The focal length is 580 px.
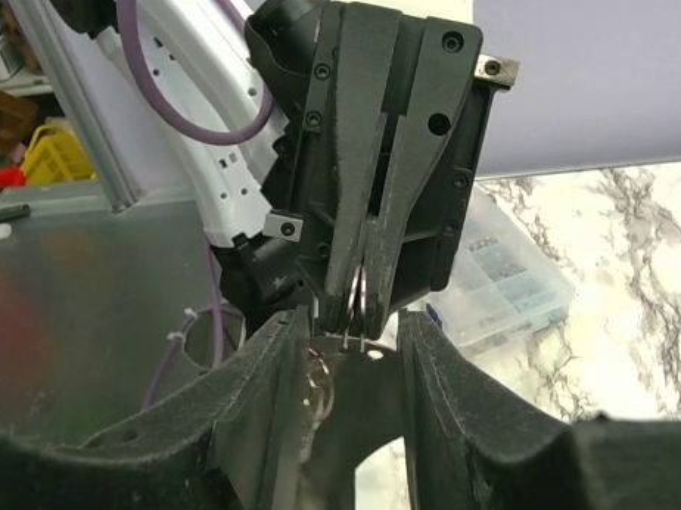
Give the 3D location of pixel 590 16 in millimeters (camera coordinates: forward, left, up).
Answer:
(678, -304, 290)

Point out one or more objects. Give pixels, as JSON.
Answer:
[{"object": "keyring", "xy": [355, 292]}]

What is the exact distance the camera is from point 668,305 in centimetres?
56.8

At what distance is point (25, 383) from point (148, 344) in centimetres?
12.8

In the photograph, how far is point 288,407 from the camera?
117 mm

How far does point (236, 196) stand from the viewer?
1.613 ft

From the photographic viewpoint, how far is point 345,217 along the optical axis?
6.58 inches

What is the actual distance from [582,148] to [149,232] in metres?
0.61

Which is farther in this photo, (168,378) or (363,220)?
(168,378)

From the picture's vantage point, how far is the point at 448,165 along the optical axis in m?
0.21

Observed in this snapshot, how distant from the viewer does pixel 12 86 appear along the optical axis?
7.530 ft

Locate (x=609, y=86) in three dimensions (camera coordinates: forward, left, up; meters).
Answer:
(0.738, -0.356, 0.223)

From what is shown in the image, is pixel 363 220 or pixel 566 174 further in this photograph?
pixel 566 174

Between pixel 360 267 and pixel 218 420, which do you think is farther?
pixel 360 267

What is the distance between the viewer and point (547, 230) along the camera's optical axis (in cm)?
67.8

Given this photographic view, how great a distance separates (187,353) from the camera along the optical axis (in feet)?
2.04

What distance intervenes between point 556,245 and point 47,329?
59.4 centimetres

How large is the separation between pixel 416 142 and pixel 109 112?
68.3 cm
